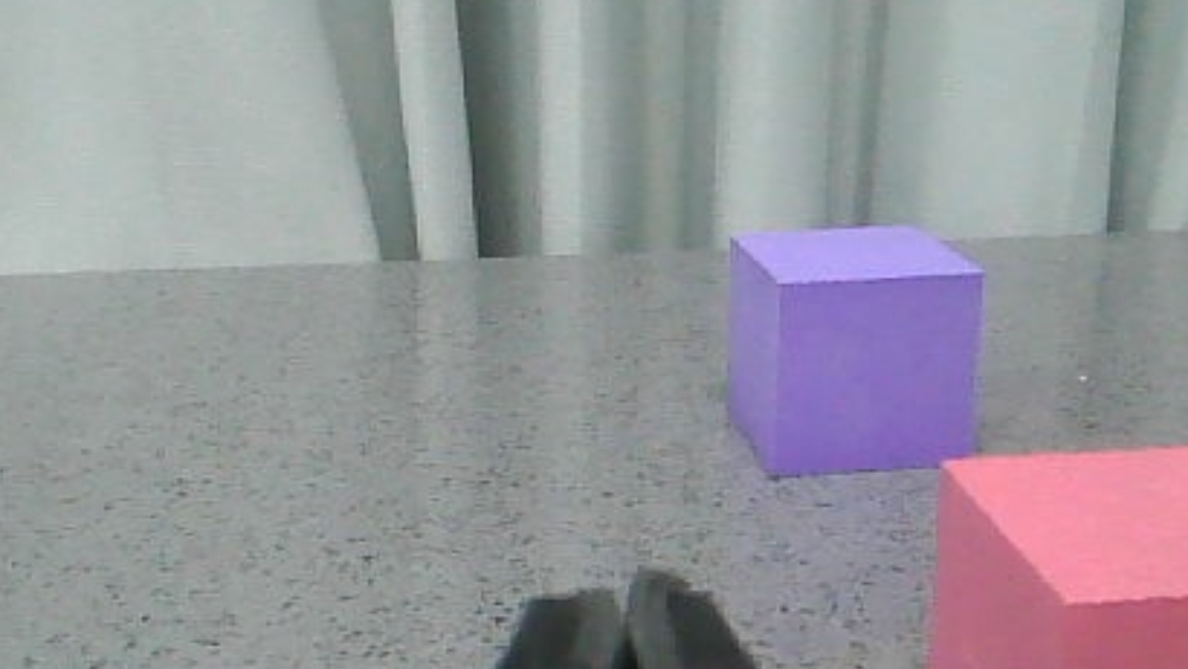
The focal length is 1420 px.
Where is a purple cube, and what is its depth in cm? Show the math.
Location: (856, 322)
Opposite edges: (731, 350), (977, 350)
Apparent span = 977 − 731 = 246 px
Real span ≈ 7.6 cm
Depth = focal length × real span / apparent span = 1420 × 7.6 / 246 = 43.9 cm
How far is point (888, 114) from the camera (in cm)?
69.7
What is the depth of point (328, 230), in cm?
65.2
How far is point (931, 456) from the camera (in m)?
0.42
